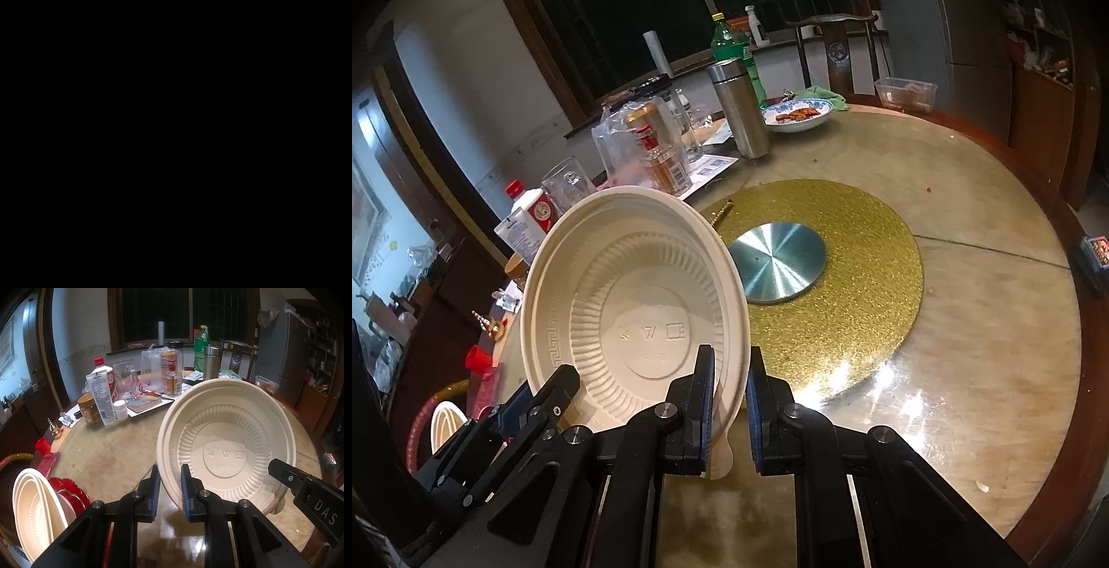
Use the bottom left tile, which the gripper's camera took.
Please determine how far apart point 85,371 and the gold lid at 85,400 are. 56.2 inches
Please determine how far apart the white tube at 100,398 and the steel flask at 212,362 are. 15.9 inches
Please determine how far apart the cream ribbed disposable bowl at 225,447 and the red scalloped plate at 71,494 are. 9.8 inches
